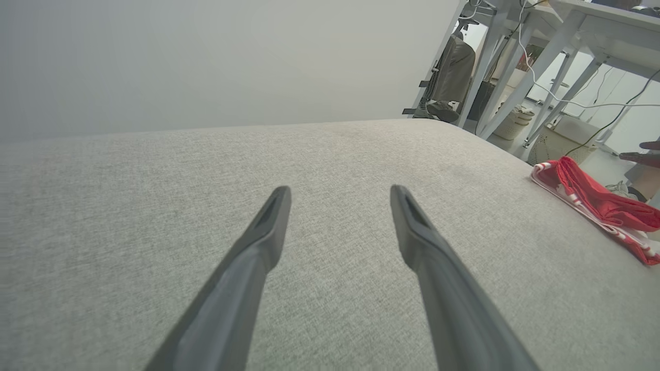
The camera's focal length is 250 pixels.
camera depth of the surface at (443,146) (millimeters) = 401
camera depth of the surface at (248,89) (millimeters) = 502
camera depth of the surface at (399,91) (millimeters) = 752
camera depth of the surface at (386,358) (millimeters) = 121
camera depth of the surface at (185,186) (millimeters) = 182
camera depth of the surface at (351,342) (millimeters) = 123
